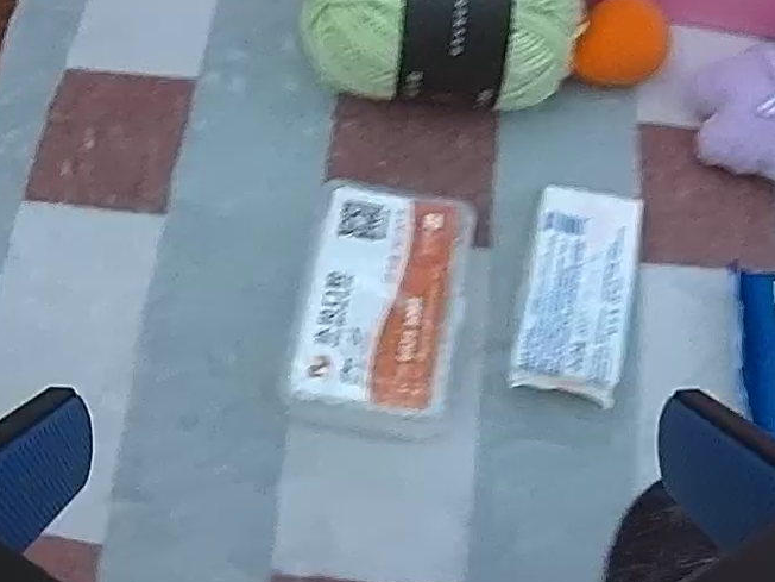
Q: In photo terms, if a rope tied to the white packet at pixel <579, 286> is pulled rightwards, does the white packet at pixel <579, 286> move away from the centre or toward the centre?
A: Away from the centre.
Q: Of the left or right border of the picture, which does the white packet at pixel <579, 286> sit away from?
A: Left.
